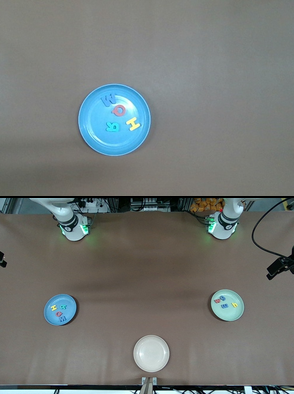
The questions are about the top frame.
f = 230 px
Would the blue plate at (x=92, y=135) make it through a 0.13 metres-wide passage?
Nope.
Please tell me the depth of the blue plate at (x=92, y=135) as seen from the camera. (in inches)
25.2
